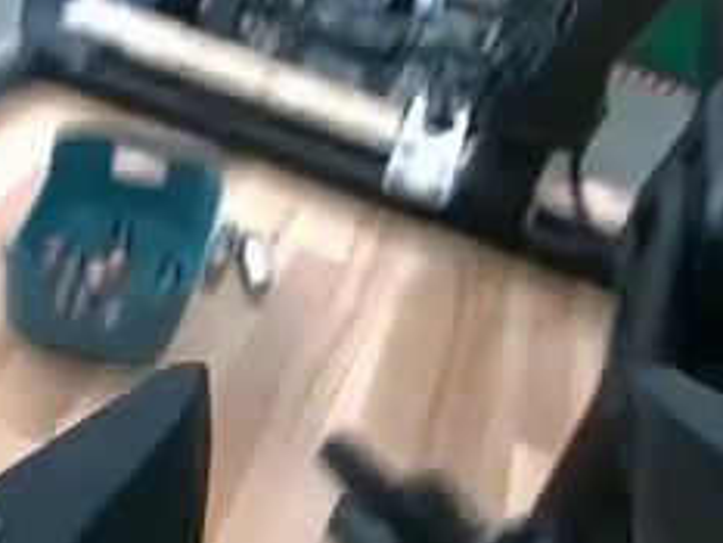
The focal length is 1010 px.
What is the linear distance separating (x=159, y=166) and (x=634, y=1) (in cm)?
30.1

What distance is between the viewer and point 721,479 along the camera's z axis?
0.08 m

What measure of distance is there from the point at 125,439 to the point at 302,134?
0.72 meters

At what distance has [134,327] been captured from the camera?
1.707ft

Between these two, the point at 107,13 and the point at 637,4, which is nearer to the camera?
the point at 637,4

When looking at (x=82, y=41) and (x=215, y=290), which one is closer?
(x=215, y=290)

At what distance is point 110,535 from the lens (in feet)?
0.23

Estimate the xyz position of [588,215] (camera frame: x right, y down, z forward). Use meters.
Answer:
(0.178, -0.045, 0.800)

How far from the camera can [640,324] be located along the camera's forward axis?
0.26m

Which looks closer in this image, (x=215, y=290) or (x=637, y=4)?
(x=637, y=4)

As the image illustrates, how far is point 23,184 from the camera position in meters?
0.65

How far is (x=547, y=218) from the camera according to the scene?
777mm

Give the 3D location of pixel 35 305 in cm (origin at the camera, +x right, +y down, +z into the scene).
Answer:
(-16.8, 1.7, 51.3)

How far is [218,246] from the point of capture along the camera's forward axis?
65.1 centimetres

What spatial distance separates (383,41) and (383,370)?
7.998 feet

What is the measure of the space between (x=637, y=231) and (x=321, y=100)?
603 millimetres

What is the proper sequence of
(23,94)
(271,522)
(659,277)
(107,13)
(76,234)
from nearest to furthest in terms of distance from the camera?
(659,277) → (271,522) → (76,234) → (23,94) → (107,13)

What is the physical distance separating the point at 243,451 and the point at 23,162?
0.922 ft

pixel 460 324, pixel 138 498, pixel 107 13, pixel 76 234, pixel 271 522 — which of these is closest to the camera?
pixel 138 498

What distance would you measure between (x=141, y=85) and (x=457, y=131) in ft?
0.88

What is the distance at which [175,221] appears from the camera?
63.1 cm

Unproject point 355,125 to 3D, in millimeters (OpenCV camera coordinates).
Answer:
(-6, -121, 827)

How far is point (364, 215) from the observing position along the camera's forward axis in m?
0.75
